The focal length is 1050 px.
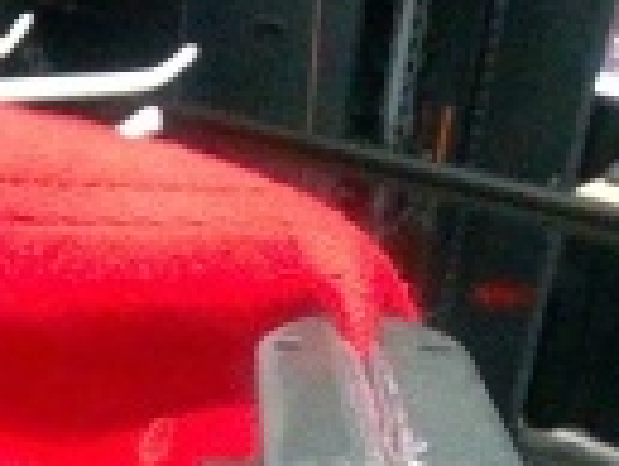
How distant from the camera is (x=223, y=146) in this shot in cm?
140.2

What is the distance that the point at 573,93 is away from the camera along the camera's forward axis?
1.671 m

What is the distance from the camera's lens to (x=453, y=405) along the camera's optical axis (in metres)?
0.092

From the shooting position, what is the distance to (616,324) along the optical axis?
7.333ft

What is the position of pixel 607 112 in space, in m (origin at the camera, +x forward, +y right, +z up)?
(1.691, 0.461, 0.181)

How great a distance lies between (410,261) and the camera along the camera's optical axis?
2204 millimetres

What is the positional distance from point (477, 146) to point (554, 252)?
1.745 feet

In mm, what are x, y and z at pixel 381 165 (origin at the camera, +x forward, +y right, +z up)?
(1288, 85, 77)

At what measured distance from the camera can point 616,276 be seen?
221.9 centimetres

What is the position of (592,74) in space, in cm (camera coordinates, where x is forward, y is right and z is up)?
(159.0, 41.1, 22.6)

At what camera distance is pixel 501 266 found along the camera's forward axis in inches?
75.44

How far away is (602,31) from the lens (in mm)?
1583

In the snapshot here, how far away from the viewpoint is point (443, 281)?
2.244 metres
